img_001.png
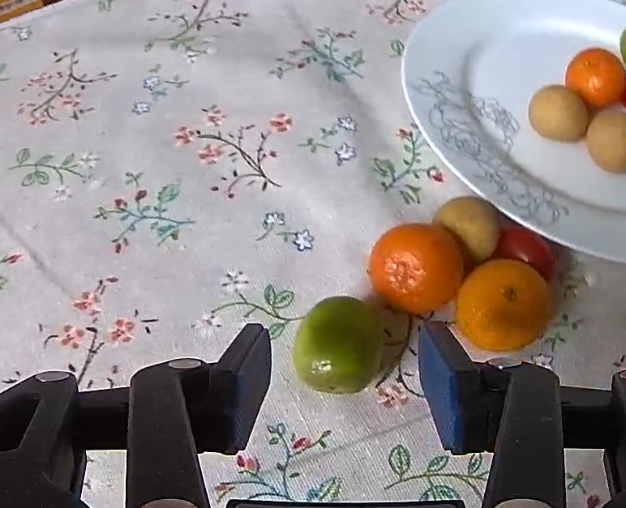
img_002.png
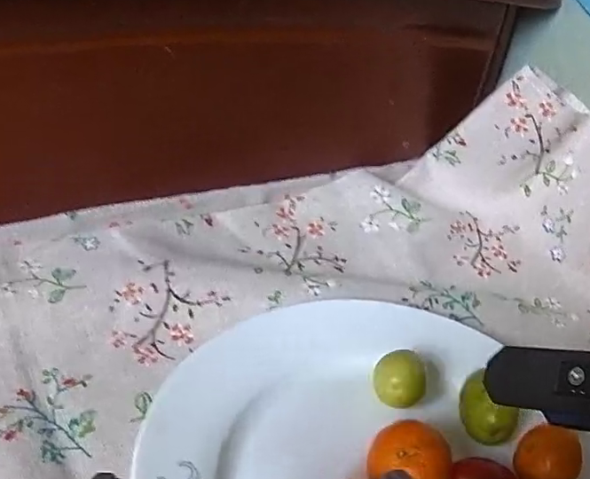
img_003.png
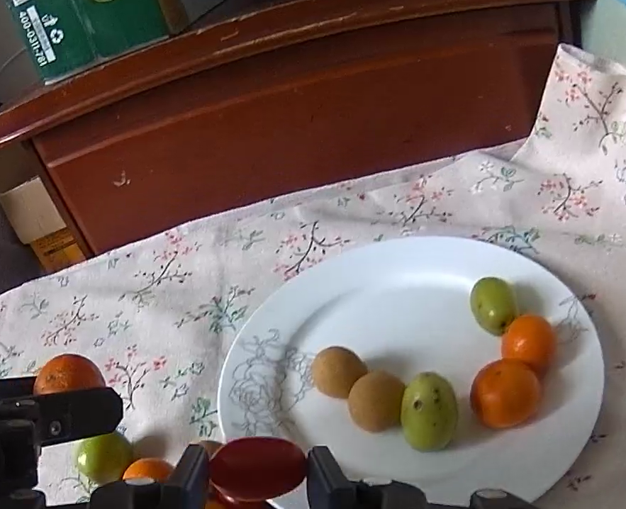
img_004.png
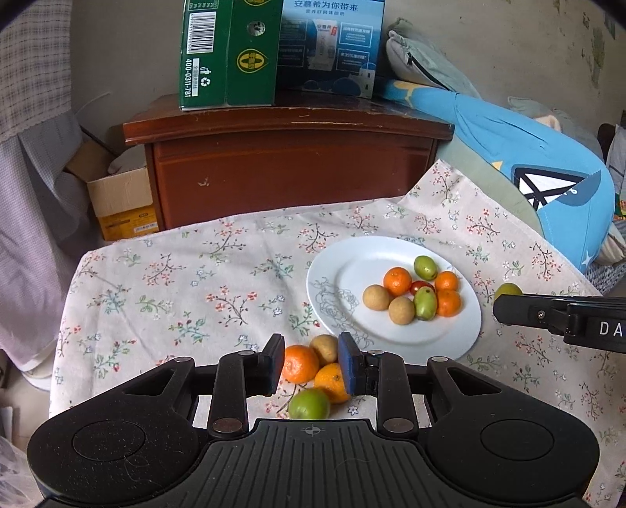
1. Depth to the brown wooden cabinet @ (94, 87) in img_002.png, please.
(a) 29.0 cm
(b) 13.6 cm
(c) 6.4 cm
(a) 29.0 cm
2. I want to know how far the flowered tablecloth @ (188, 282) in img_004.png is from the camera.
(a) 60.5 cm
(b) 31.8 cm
(b) 31.8 cm
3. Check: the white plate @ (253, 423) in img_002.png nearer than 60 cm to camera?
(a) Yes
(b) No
(a) Yes
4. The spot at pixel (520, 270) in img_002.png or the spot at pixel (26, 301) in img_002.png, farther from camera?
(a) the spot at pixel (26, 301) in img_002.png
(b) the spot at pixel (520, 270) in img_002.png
(b) the spot at pixel (520, 270) in img_002.png
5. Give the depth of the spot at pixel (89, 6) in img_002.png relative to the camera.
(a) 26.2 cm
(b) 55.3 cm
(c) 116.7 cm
(a) 26.2 cm
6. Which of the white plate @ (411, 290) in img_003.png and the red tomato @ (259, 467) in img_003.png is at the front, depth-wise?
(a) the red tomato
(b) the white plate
(a) the red tomato
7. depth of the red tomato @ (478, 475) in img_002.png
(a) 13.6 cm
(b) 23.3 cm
(b) 23.3 cm
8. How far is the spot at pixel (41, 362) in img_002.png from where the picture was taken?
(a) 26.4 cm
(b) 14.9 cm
(a) 26.4 cm
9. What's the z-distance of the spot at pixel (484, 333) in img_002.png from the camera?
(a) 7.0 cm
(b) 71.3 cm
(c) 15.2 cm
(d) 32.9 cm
(d) 32.9 cm
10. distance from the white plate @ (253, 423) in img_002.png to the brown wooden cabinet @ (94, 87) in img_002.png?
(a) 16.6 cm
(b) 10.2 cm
(a) 16.6 cm
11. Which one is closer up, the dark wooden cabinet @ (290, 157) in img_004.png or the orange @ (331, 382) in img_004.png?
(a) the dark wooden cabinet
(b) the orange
(b) the orange
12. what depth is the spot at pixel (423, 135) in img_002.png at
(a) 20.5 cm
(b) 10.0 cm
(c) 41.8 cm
(c) 41.8 cm
